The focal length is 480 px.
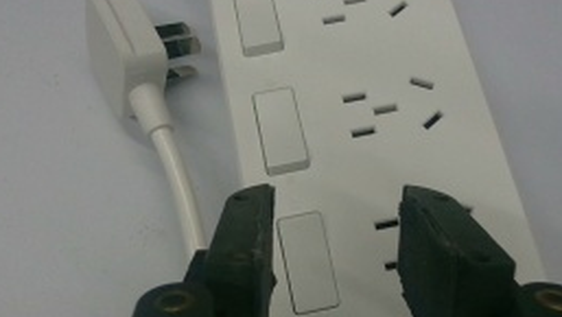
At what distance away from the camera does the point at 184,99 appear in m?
0.192

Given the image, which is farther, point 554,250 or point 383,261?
point 554,250

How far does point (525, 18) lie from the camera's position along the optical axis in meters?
0.194

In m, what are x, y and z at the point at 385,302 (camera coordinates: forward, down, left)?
(0.135, 0.042, -0.031)

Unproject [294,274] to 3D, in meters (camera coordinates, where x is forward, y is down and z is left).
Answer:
(0.140, 0.035, -0.004)

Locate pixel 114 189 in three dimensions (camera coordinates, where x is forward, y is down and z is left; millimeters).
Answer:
(181, 12, 63)

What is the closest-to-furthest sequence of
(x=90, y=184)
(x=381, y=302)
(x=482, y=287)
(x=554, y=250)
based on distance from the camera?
1. (x=482, y=287)
2. (x=381, y=302)
3. (x=554, y=250)
4. (x=90, y=184)

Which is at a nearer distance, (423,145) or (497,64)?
(423,145)

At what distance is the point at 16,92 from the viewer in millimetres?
198

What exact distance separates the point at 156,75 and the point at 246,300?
0.115 m

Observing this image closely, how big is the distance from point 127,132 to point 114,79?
0.96 inches

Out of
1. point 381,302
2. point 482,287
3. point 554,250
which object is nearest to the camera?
point 482,287

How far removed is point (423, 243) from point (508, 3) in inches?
5.98

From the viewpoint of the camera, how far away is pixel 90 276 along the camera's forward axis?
169mm

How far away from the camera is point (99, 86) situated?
0.197m

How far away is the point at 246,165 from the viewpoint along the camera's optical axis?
155 mm

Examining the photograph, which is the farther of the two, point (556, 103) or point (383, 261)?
point (556, 103)

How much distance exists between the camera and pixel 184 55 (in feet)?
0.594

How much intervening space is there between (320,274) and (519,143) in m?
0.094

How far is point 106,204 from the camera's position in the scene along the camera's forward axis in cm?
17.9

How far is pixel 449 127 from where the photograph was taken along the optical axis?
0.153 meters

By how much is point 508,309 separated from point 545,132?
12.9cm

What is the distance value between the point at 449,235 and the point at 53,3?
0.200 metres
